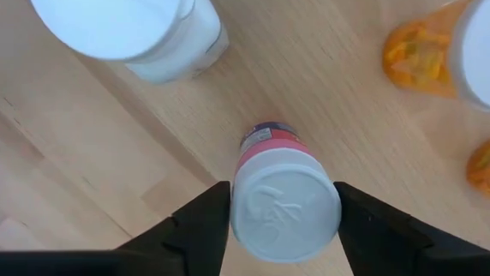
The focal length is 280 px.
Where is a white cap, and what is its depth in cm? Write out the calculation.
Position in the image: (286, 201)
Edge pixels: (285, 148), (285, 262)
Span in pixels = 262 − 148 = 114 px
Actual span ≈ 3.9 cm
Depth = focal length × actual span ÷ span in pixels = 280 × 3.9 ÷ 114 = 9.6 cm
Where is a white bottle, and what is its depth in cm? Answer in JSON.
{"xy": [152, 27], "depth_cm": 7.2}
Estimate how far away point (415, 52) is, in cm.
13.2
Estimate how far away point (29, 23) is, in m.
0.283
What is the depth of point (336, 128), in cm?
17.4
